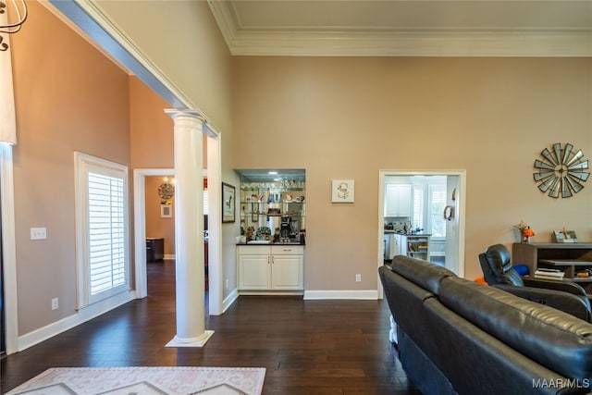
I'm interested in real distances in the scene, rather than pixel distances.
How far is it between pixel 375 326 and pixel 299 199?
2484mm

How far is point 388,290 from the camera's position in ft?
7.17

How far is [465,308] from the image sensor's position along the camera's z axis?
1.33m

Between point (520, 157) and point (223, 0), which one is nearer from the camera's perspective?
point (223, 0)

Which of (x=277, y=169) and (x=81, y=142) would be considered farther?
(x=277, y=169)

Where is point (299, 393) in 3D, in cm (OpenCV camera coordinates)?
(3, 154, 197)

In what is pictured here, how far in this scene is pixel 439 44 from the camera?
161 inches

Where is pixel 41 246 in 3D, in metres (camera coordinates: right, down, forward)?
(-2.81, 0.54, 2.76)

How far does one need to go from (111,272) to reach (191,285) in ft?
6.02

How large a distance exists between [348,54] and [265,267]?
3828 millimetres

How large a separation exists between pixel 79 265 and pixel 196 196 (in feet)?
6.30

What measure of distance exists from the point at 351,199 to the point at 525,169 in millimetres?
2922

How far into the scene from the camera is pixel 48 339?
276 centimetres

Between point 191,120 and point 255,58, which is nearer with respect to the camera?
point 191,120

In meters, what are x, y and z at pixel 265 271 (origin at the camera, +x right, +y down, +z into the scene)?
(-0.51, 1.26, 4.25)

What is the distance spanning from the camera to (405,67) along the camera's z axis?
13.7 feet

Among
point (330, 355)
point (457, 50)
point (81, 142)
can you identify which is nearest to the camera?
point (330, 355)

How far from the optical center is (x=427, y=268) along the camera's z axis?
72.6 inches

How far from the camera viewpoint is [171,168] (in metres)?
4.03

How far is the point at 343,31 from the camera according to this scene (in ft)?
13.1

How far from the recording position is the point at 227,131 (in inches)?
152

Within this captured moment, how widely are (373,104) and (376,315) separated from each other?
3263 millimetres

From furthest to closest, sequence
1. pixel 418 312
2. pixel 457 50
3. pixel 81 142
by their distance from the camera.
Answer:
pixel 457 50 → pixel 81 142 → pixel 418 312
